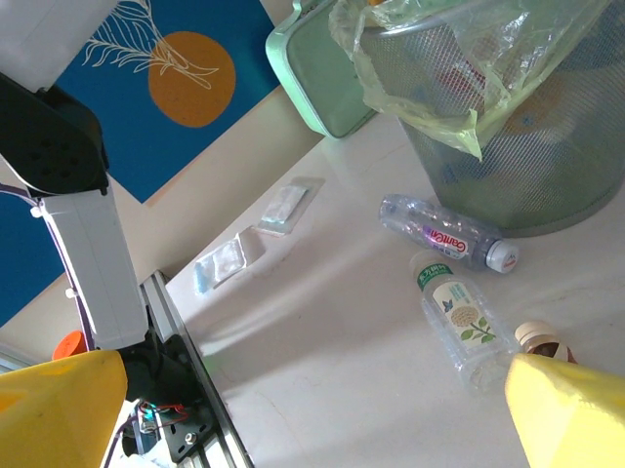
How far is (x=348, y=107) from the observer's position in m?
0.731

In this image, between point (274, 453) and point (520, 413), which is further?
point (274, 453)

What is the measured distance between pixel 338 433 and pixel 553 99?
1.210ft

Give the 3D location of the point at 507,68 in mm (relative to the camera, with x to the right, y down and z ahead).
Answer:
(146, -123, 283)

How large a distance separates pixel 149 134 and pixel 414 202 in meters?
0.485

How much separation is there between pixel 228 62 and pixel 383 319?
54.7 cm

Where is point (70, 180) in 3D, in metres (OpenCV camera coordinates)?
(-0.200, -0.044, 0.317)

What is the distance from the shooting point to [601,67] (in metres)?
0.294

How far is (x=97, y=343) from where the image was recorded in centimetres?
41.1

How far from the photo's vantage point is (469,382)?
333 millimetres

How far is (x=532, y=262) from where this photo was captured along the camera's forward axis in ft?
1.361

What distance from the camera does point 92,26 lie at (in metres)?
0.293

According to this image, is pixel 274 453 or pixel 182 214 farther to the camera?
pixel 182 214

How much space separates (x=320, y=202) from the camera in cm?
66.9

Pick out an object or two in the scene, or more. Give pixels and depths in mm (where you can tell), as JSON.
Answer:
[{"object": "pink-labelled clear bottle", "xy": [444, 234]}, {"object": "tabletop", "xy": [322, 322], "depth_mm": 502}, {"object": "green-labelled clear bottle", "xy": [454, 317]}]

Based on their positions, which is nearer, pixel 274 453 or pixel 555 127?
pixel 555 127

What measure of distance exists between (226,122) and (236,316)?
1.267 ft

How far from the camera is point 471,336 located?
1.090ft
